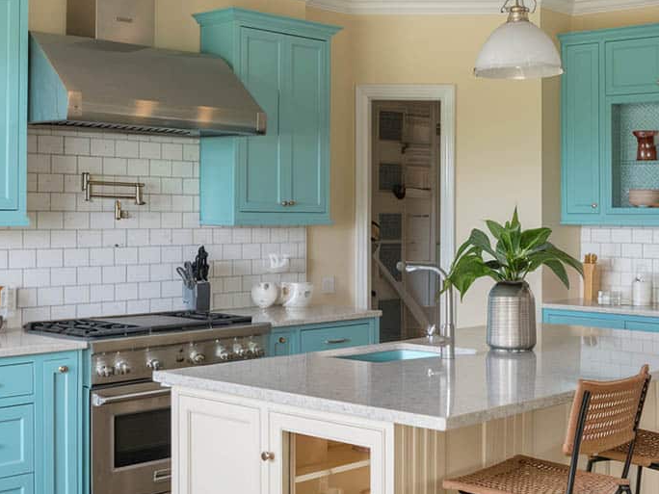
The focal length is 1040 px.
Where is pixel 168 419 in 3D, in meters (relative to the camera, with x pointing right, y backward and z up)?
(-0.76, -4.93, -0.81)

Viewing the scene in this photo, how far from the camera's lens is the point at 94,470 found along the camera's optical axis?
465 centimetres

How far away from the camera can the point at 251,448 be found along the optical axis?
323 cm

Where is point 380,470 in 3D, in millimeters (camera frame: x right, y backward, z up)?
(142, -2915, -629)

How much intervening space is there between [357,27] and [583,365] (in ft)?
12.4

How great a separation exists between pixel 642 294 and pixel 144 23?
336cm

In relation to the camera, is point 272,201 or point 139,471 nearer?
point 139,471

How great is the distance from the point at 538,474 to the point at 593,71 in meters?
3.98

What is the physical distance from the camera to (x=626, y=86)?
637 cm

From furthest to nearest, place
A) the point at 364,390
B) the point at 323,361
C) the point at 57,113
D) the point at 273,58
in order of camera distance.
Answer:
the point at 273,58
the point at 57,113
the point at 323,361
the point at 364,390

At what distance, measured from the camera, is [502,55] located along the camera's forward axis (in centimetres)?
386

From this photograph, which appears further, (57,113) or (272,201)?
(272,201)

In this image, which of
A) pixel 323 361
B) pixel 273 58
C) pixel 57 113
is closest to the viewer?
pixel 323 361

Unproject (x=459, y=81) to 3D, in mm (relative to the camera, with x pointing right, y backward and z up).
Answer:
(849, -6788, 1086)

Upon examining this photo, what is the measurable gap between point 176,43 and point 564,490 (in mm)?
3628

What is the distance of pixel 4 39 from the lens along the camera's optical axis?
15.2 ft

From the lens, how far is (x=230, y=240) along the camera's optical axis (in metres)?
6.07

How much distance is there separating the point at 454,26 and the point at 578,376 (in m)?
3.90

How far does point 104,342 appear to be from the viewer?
462 cm

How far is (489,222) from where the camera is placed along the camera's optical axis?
4.03 m

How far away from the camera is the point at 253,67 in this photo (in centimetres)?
575

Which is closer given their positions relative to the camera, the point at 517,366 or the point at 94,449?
the point at 517,366

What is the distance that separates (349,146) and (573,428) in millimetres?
4130
